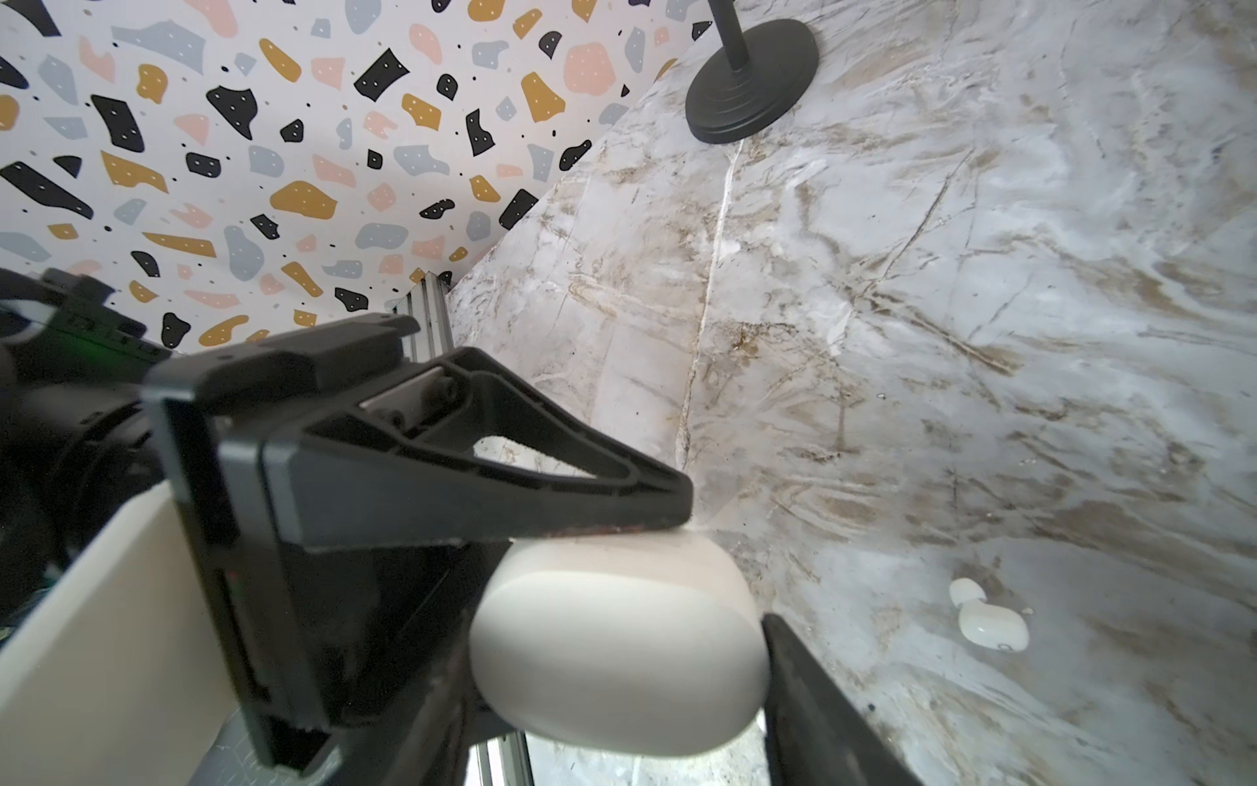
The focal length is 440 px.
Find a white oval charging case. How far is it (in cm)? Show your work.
Pixel: (619, 647)
Edge pixels: (470, 657), (765, 639)
Size in pixels = √((765 − 470)² + (657 − 639)²) = 296 px
Physical size ≈ 5.7 cm
Depth = focal length × physical size / size in pixels = 440 × 5.7 / 296 = 8.5 cm
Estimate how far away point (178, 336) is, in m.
0.548
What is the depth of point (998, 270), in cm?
23.2
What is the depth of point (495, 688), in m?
0.087
